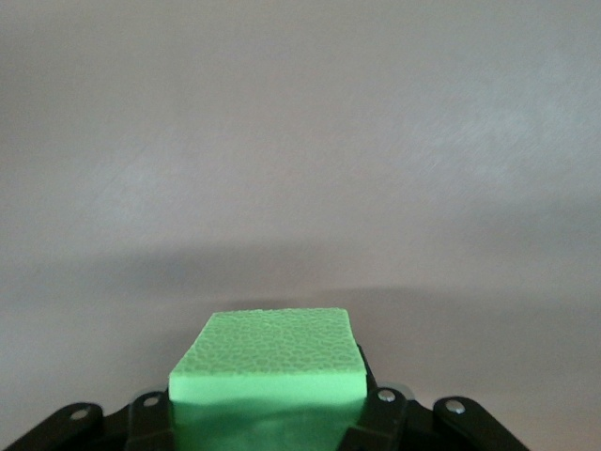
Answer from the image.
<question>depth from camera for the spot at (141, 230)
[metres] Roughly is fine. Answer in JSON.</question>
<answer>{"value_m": 0.24}</answer>
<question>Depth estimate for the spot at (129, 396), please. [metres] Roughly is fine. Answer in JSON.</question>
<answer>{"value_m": 0.25}</answer>
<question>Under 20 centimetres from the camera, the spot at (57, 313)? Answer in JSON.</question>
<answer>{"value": false}</answer>
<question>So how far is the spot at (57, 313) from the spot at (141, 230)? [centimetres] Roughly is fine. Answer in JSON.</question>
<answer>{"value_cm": 9}</answer>
